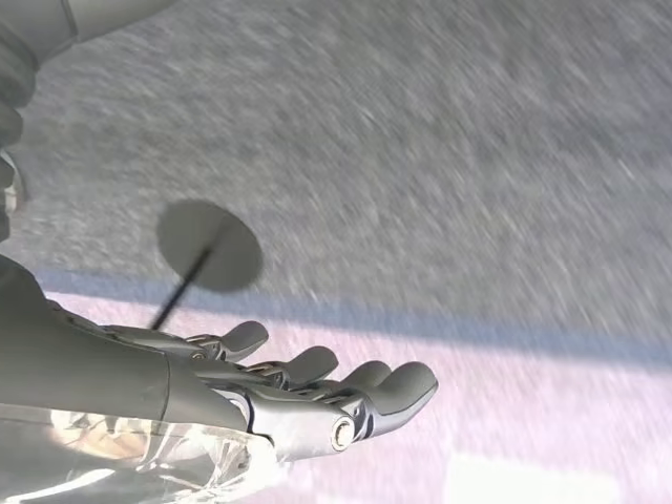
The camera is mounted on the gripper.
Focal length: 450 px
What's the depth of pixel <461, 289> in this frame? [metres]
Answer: 1.084 m
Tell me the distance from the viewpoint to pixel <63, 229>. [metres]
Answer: 1.262 m
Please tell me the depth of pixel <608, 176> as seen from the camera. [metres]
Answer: 0.868 m
